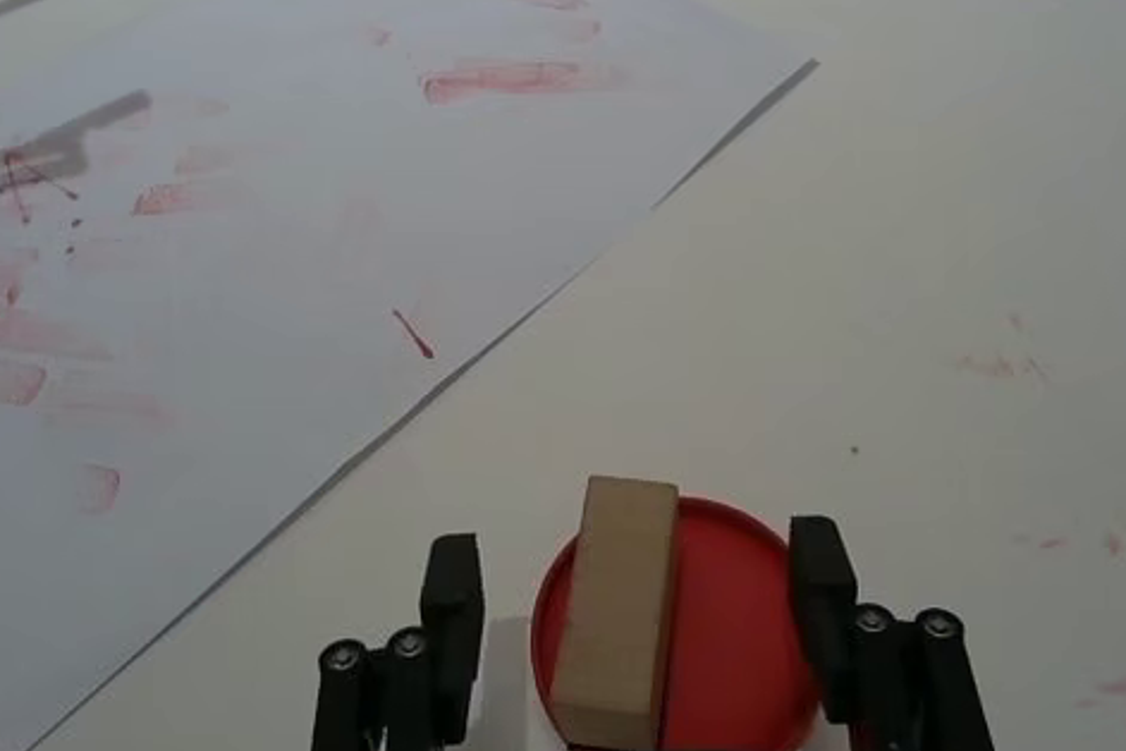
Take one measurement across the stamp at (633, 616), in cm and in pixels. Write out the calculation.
True span: about 2.0 cm
Edge pixels: (568, 607), (670, 621)
Span in the image = sqrt((670 - 568)^2 + (621 - 607)^2) = 103 px
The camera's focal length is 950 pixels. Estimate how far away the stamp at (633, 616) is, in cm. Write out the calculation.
Distance from the camera = focal length * true span / span in the image = 950 * 2.0 / 103 = 18.4 cm
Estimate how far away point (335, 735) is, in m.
0.134
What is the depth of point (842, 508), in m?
0.228
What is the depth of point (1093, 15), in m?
0.340
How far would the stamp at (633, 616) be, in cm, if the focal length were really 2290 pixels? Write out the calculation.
Distance from the camera = focal length * true span / span in the image = 2290 * 2.0 / 103 = 44.5 cm
